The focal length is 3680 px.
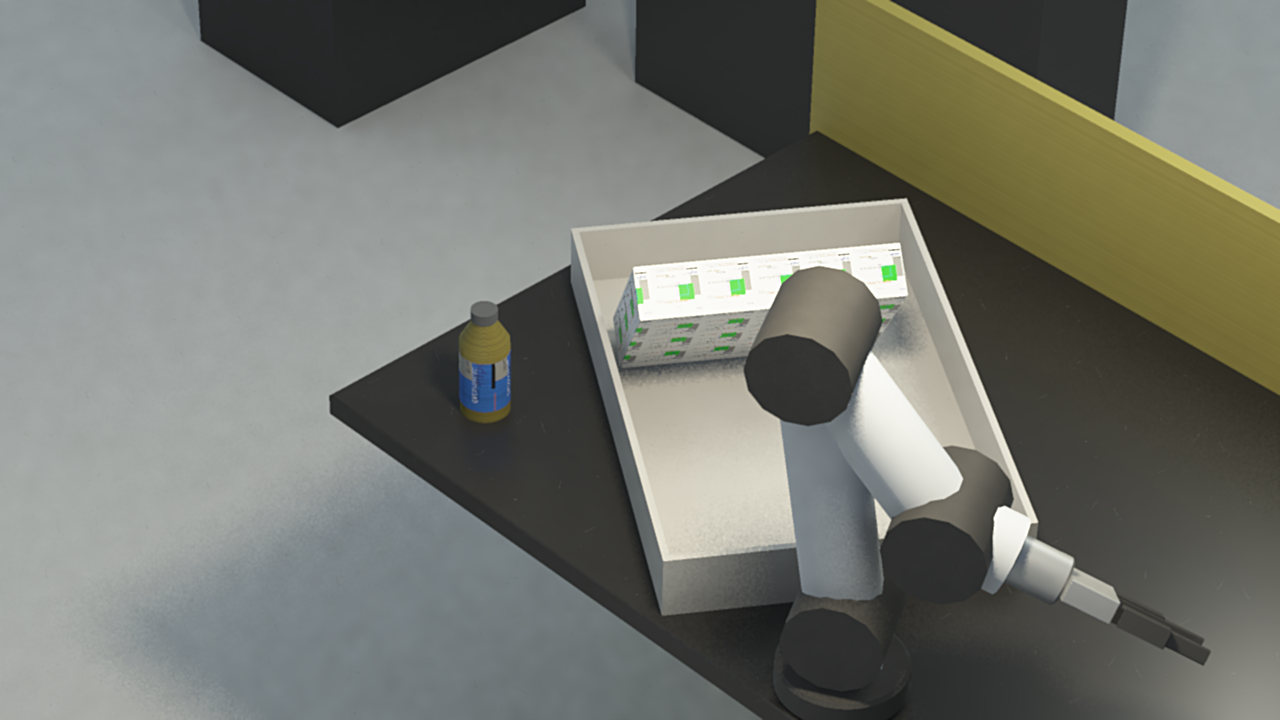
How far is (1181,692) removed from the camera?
3771mm

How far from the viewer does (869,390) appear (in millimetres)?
3507

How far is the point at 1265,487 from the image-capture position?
4.036 meters

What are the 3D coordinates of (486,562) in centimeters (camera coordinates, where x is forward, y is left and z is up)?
(499.5, 20.8, -27.5)

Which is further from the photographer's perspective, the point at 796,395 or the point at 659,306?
the point at 659,306

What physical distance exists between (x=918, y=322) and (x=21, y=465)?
1491 millimetres

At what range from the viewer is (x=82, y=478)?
5.123m

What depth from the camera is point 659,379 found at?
4.168 metres

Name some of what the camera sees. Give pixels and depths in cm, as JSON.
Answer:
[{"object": "bottle", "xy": [484, 366], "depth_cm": 405.7}]

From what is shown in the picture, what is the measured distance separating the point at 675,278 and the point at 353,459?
49.53 inches

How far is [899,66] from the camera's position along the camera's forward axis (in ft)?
14.478

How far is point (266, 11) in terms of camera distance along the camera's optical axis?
229.43 inches

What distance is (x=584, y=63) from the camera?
5.985 m

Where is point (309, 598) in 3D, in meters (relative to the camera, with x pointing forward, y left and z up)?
(4.930, 0.443, -0.319)

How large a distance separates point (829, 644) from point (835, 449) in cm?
23.0

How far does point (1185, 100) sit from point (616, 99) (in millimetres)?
916

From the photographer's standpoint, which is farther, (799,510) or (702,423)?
(702,423)

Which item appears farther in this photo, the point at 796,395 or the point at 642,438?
the point at 642,438
